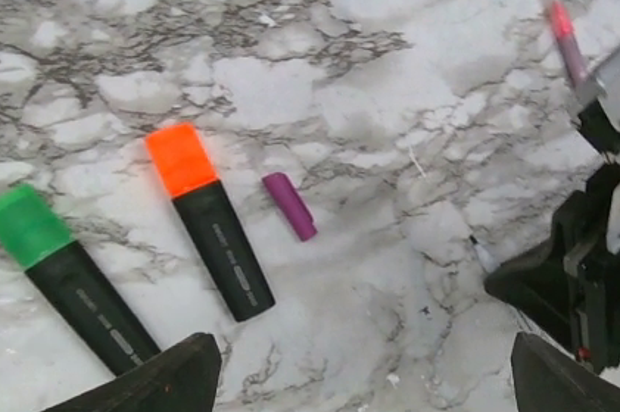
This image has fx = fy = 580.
For someone standing behind the camera and facing the same way, is the green marker @ [69, 280] to their left or right of the orange marker @ [206, 219]?
A: left
B: right
=> A
If this photo were flipped top to bottom, would the green marker @ [69, 280] appear to the right or left of the purple cap @ [289, 206]?
A: left
B: right
=> A
If y coordinates were measured upward from the bottom edge of the photo, which of the purple cap @ [289, 206] or the green marker @ [69, 280] would have the larger y?
A: the green marker
B: the purple cap
=> B
Would it be wrong to say the gripper is to the right of the orange marker @ [206, 219] in the wrist camera image?
A: no
B: yes
=> A
